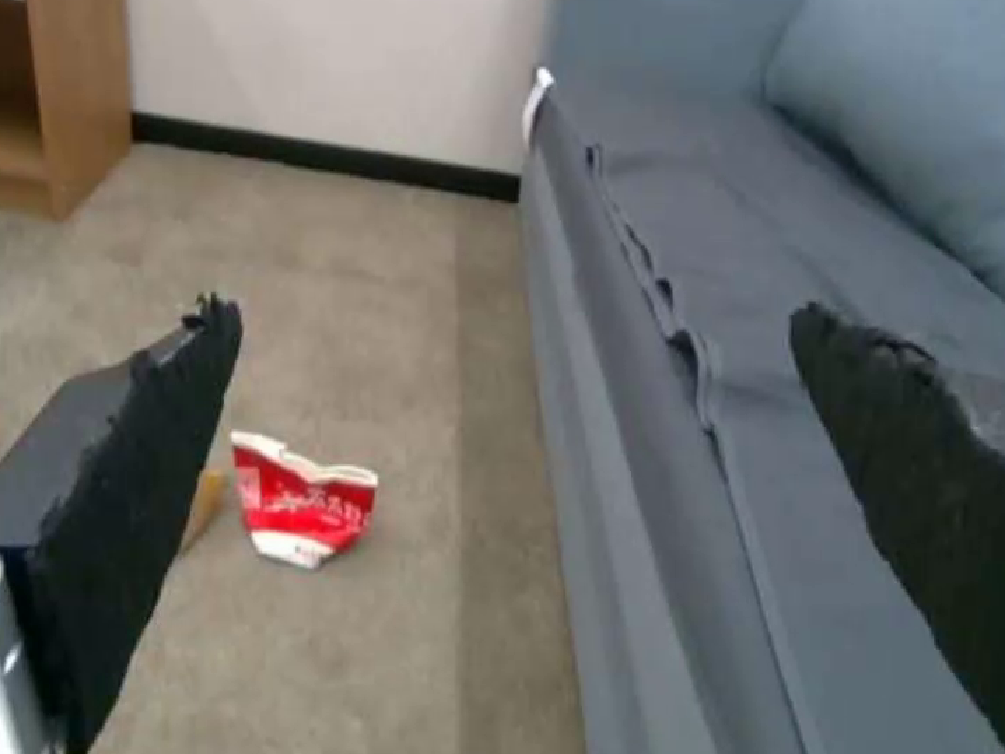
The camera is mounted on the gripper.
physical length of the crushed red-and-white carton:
5.9 inches
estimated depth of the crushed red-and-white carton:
29.8 inches
